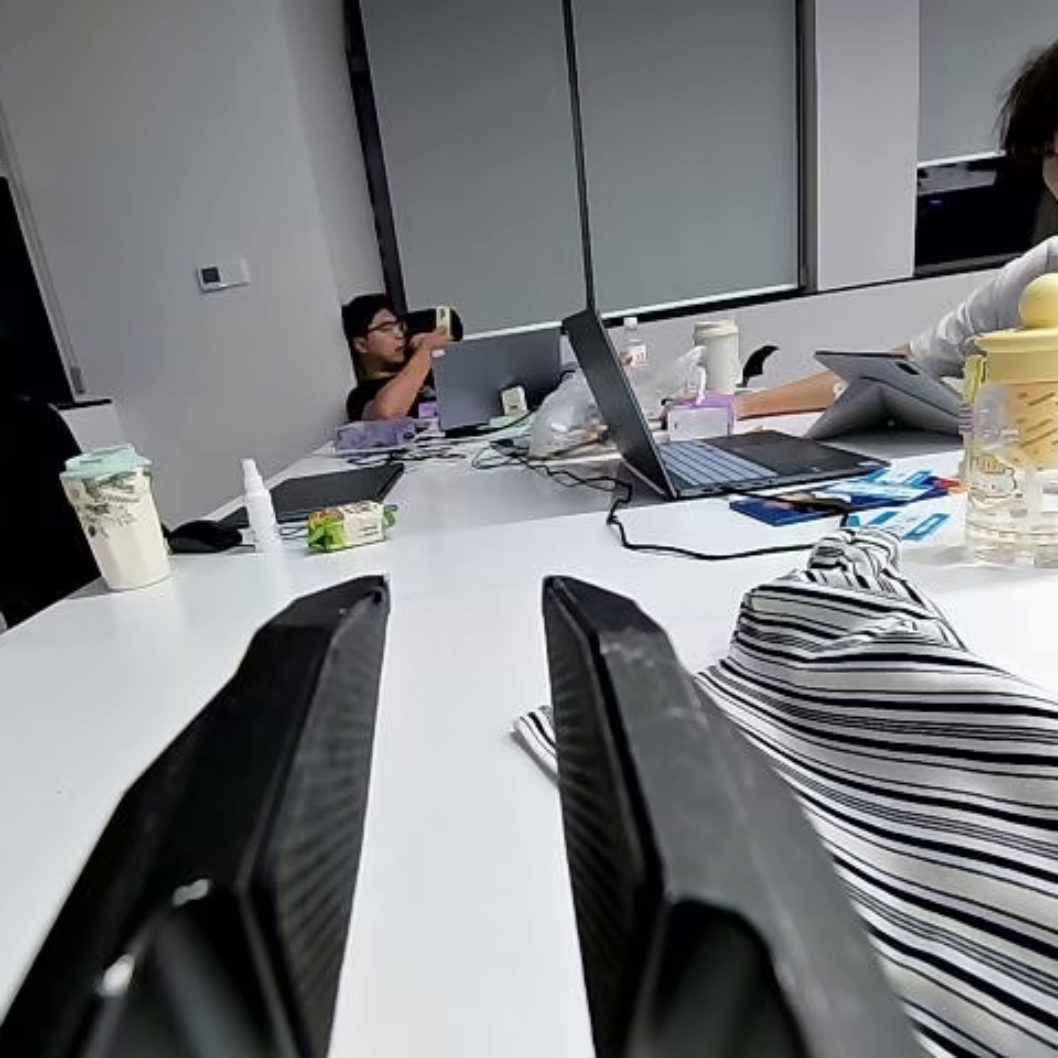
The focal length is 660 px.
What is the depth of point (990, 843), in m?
0.221
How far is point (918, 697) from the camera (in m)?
0.268
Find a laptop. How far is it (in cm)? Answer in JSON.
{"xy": [748, 461], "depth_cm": 85.7}
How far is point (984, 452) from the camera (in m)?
0.474
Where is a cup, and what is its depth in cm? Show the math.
Location: (106, 483)
Edges: (100, 452), (134, 587)
Apparent size = √((134 − 100)² + (587 − 452)²) = 139 px
True size ≈ 14.5 cm
Depth = focal length × true size ÷ apparent size = 660 × 14.5 ÷ 139 = 68.8 cm
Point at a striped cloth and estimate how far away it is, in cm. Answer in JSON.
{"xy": [1001, 836], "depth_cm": 22.2}
